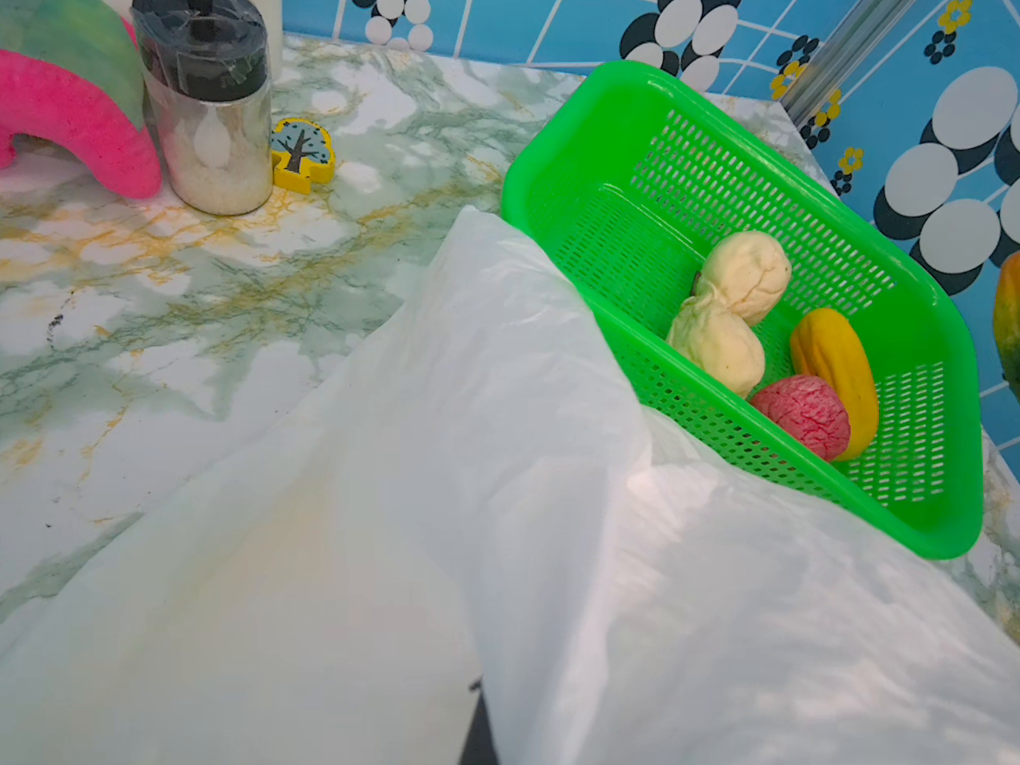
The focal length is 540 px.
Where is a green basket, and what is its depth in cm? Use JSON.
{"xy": [640, 178], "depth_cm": 50.7}
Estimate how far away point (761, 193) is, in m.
0.475
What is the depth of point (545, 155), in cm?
36.0
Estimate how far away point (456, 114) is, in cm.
49.4
